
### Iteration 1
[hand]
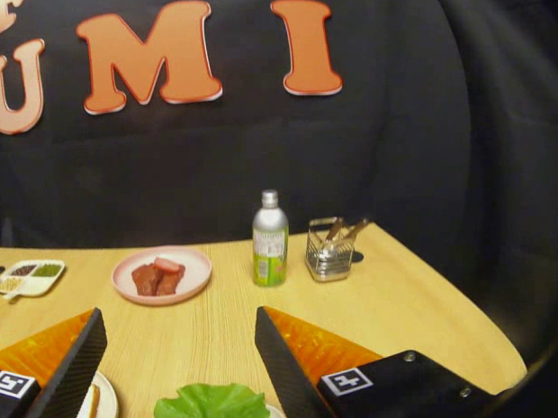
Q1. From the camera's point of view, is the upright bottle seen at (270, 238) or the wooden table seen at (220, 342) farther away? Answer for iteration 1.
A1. the upright bottle


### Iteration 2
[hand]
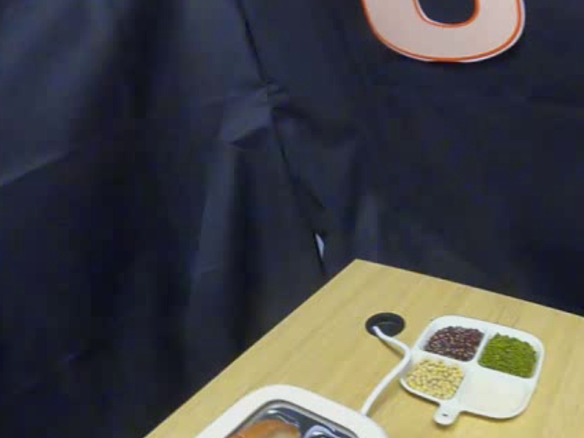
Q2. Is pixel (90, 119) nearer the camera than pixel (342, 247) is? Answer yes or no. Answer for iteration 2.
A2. yes


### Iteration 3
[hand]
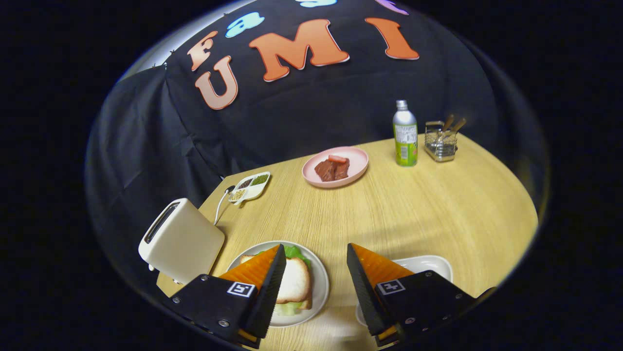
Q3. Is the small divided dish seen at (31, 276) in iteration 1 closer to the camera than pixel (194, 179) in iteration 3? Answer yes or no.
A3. yes

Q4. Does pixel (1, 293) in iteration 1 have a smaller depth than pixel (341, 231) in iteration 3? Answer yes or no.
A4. no

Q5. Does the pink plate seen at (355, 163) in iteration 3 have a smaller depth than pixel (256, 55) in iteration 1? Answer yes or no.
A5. yes

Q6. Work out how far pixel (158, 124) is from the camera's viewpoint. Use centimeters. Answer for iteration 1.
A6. 66.6 centimetres

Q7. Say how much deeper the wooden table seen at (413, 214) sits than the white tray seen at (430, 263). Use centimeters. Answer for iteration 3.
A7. 10.5 centimetres

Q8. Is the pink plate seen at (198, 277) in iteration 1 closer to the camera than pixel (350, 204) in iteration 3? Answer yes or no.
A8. no

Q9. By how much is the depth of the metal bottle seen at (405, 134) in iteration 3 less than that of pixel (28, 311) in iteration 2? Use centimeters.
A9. 35.0 centimetres

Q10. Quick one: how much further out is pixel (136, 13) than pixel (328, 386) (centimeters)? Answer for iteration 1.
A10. 46.4 centimetres

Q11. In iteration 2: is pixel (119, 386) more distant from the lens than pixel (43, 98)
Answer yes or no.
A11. yes

